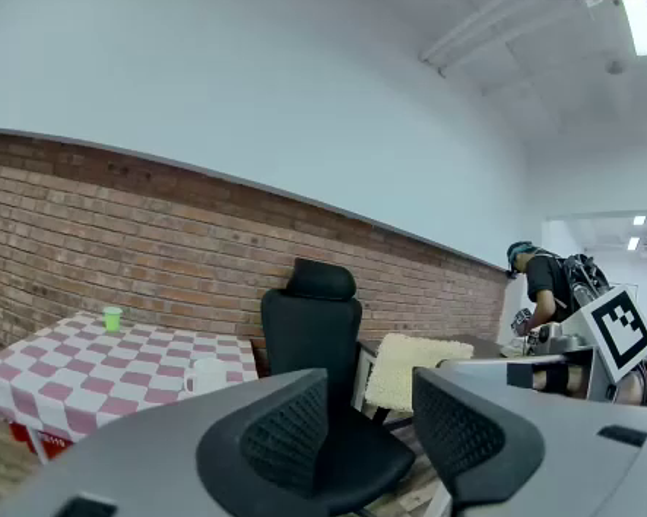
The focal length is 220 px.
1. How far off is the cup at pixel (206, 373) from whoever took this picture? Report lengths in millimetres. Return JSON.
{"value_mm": 537}
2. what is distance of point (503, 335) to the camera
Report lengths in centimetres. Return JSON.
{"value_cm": 204}
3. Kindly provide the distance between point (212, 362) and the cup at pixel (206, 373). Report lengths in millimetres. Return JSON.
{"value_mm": 31}
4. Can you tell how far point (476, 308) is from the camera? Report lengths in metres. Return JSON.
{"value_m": 1.83}
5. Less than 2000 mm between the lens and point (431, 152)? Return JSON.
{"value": true}
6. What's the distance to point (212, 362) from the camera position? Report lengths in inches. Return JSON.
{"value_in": 22}
